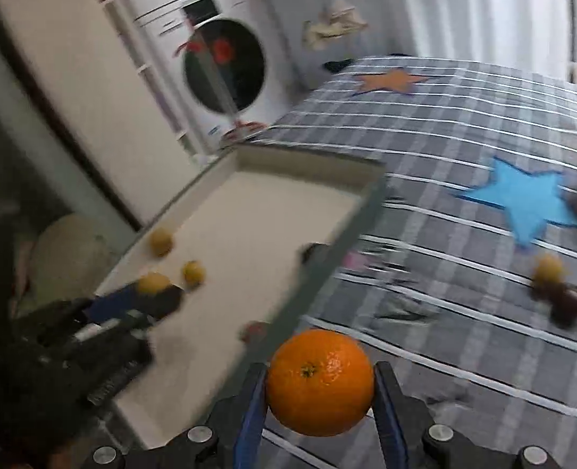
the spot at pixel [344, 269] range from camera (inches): 9.8
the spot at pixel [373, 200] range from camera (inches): 10.2
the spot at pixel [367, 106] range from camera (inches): 17.3
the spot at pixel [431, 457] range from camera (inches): 2.3
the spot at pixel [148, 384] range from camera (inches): 9.0
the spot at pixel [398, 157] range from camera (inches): 13.0
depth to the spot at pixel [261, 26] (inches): 66.9
